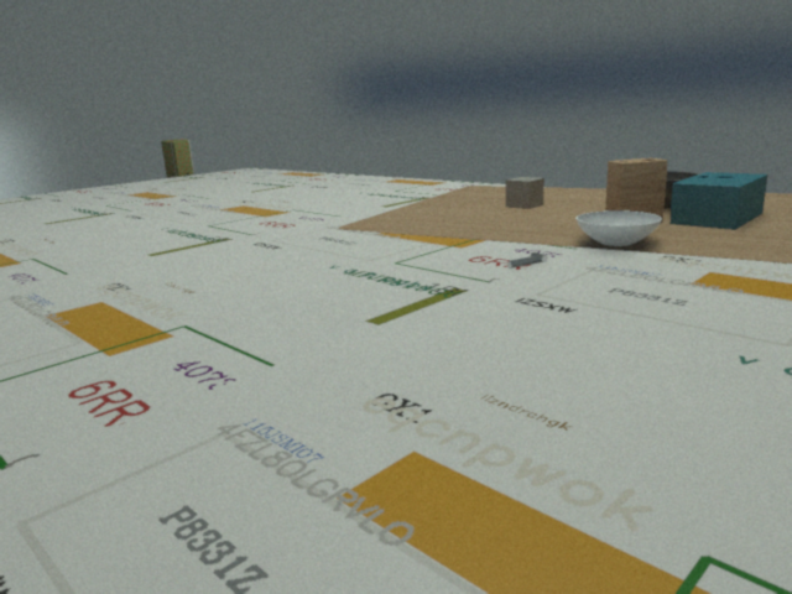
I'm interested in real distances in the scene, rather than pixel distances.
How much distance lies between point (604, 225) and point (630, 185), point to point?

14.2 cm

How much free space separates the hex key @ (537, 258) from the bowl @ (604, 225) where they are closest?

7.2 cm

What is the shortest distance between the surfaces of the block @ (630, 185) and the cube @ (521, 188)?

14.3 cm

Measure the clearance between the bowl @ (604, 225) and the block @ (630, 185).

4.5 cm

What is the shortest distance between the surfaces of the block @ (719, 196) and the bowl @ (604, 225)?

8.2 cm

